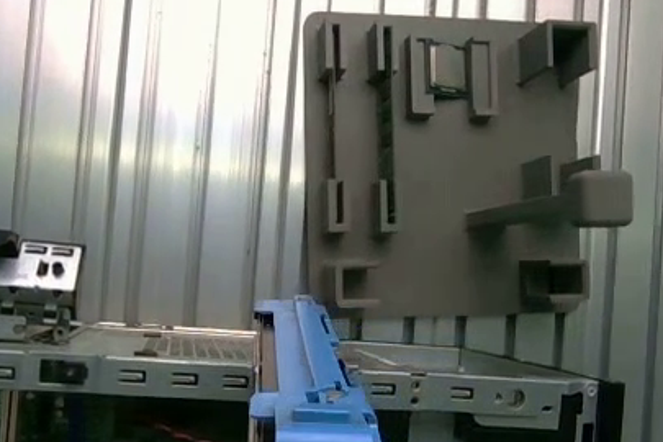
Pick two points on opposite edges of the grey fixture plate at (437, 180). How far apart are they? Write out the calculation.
Physical span ≈ 21.8 cm
Edges: (466, 314), (469, 18)
Apparent span = √((469 - 466)² + (314 - 18)²) = 296 px
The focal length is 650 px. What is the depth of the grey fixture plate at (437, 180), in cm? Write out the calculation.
Distance = focal length · physical span / apparent span = 650 · 21.8 / 296 = 47.9 cm
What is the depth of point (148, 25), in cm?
45.0
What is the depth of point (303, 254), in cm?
46.4
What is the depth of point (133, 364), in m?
0.275
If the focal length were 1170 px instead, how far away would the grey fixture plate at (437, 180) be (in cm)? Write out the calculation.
Distance = focal length · physical span / apparent span = 1170 · 21.8 / 296 = 86.2 cm
